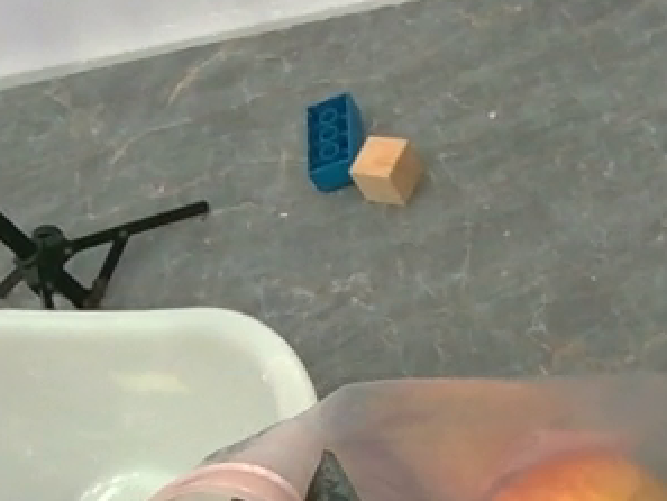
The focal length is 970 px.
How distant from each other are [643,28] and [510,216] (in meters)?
0.151

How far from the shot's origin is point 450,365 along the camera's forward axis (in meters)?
0.526

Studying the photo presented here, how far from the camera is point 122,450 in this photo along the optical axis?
1.807 feet

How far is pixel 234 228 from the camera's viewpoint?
66.9 centimetres

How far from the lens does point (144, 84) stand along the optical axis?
2.701ft

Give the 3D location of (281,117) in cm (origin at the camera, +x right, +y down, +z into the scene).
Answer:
(-3.8, -9.4, 71.6)

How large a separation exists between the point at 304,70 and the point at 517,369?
32.3 centimetres

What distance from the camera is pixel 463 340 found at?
53.2cm

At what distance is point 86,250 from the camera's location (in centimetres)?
65.0

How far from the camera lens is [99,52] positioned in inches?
34.66

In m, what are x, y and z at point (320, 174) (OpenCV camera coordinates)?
(-0.009, -0.047, 0.633)

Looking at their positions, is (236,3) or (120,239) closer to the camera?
(120,239)

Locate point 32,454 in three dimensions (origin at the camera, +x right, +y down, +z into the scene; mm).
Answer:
(-172, 117, 539)

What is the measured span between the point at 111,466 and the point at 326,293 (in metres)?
0.166

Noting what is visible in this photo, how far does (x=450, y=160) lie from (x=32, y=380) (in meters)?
0.286

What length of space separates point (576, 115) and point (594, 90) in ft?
0.066

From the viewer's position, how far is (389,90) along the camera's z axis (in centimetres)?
68.3

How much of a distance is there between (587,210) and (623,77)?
0.098 meters

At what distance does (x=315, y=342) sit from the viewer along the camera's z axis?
1.894ft
